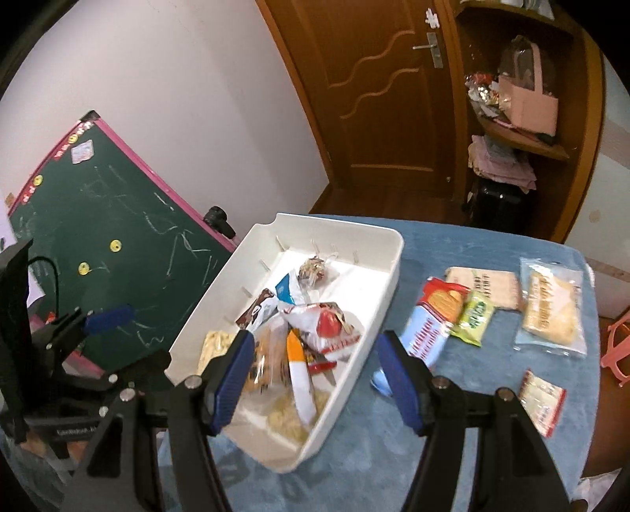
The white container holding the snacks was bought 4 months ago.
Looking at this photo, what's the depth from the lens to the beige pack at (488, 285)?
Approx. 279 millimetres
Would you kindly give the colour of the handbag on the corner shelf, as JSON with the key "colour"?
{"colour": "pink"}
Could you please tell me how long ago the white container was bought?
The white container was bought 4 months ago.
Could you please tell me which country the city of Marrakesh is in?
Marrakesh is in Morocco.
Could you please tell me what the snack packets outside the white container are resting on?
A table with a blue covering
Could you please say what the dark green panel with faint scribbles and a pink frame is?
It is a chalkboard.
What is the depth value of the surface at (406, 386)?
Approx. 79 millimetres
